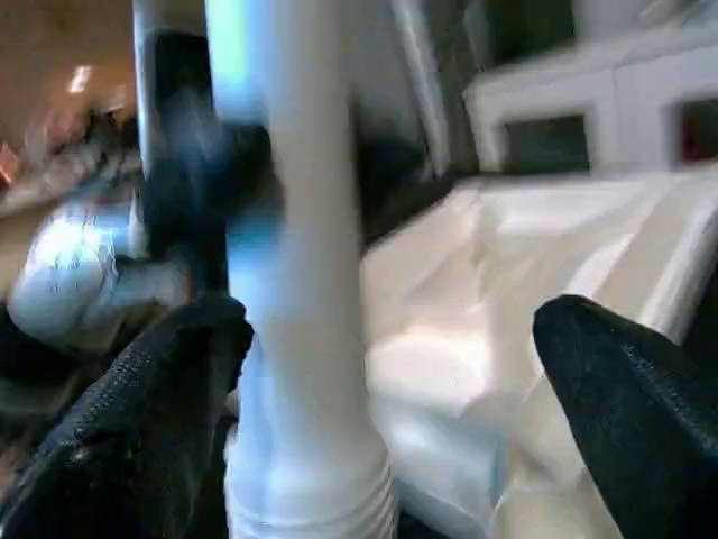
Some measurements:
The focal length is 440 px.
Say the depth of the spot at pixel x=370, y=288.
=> approx. 52.1 centimetres
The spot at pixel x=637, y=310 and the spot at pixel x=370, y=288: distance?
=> approx. 27.2 centimetres
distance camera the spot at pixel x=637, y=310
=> approx. 34.2 centimetres
